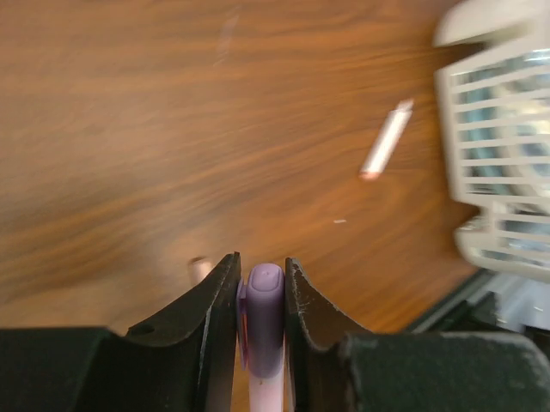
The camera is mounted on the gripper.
Looking through the camera, the point at x=427, y=200 is about 0.421 metres away.
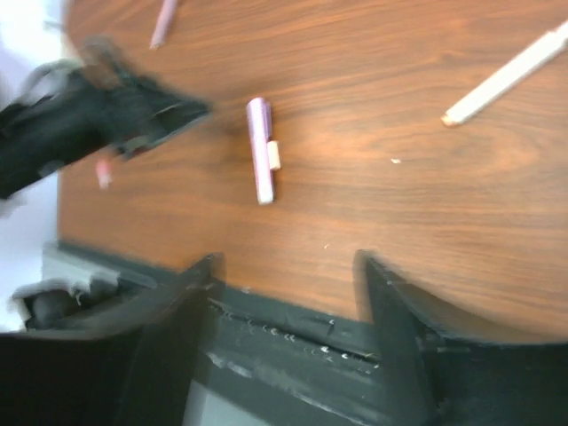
Looking through the camera, the point at x=18, y=300 is about 0.436 metres away.
